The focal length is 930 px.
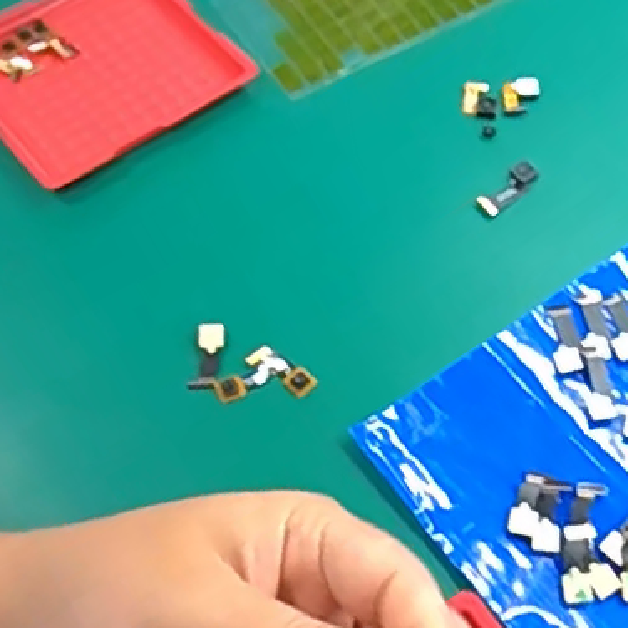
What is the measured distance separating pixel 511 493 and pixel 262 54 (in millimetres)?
219

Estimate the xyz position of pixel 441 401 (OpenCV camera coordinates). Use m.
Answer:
(0.045, 0.031, 0.326)

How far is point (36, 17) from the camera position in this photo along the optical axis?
429 mm

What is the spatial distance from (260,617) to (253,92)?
257mm

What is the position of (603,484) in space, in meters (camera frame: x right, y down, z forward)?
(0.096, 0.057, 0.299)

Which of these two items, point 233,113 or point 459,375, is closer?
point 459,375

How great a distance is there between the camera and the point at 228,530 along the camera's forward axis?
225 millimetres

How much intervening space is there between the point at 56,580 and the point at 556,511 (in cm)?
15.4

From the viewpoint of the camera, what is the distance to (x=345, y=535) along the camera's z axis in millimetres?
219

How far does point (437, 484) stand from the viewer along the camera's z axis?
309mm

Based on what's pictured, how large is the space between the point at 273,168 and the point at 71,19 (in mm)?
117

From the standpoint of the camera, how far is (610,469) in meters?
0.304

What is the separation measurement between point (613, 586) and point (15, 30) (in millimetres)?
334

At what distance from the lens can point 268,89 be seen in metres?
0.404

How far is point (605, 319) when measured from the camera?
33.1 centimetres

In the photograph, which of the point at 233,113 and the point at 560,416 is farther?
the point at 233,113

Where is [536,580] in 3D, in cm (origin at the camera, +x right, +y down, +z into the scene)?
(7.0, 8.4, 28.5)

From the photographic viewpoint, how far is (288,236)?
420 mm

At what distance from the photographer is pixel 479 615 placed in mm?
276

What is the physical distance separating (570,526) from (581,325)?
0.255 ft
